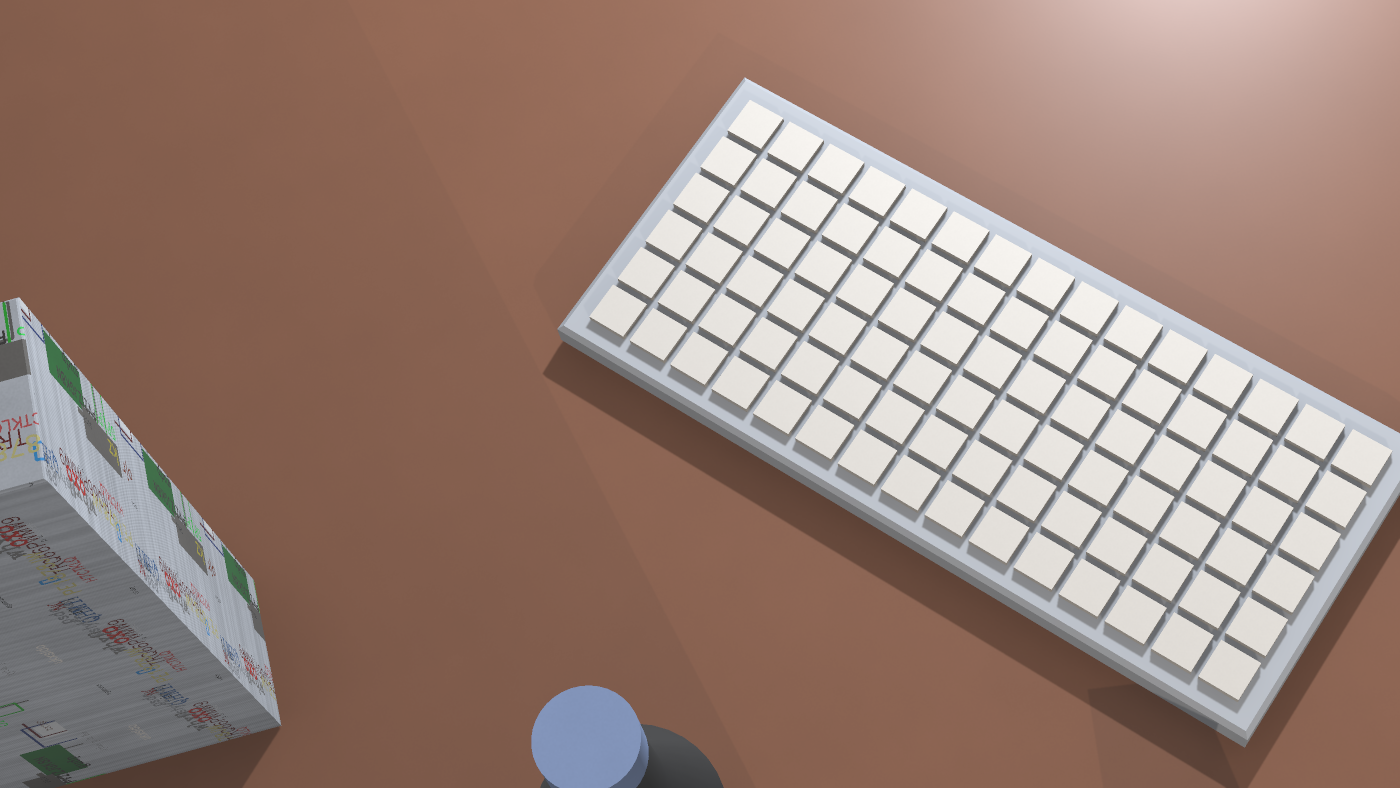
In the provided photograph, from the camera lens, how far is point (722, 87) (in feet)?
3.340

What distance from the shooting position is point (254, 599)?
37.22 inches

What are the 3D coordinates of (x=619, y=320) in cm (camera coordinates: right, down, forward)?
(-3.1, -2.8, 96.3)

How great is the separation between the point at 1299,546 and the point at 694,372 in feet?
0.760

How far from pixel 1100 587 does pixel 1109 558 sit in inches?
0.45

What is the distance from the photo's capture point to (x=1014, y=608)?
0.916 meters

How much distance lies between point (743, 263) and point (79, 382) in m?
0.292

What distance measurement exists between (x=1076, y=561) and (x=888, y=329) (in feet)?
0.379

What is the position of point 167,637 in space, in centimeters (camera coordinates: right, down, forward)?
(-17.5, 8.0, 82.5)

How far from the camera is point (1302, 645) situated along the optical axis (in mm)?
890

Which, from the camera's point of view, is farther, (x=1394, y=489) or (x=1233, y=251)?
(x=1233, y=251)

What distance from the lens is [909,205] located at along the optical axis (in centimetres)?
97.0

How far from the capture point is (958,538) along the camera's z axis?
918 mm

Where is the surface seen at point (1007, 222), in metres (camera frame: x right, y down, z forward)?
(0.118, -0.066, 0.966)

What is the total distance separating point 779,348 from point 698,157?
0.298 feet

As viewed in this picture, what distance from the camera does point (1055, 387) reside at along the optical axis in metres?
0.934

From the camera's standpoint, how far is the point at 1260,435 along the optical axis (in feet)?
3.013

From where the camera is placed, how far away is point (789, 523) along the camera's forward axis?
0.942 meters

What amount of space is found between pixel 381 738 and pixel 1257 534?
32.8 cm

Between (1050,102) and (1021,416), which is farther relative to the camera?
(1050,102)
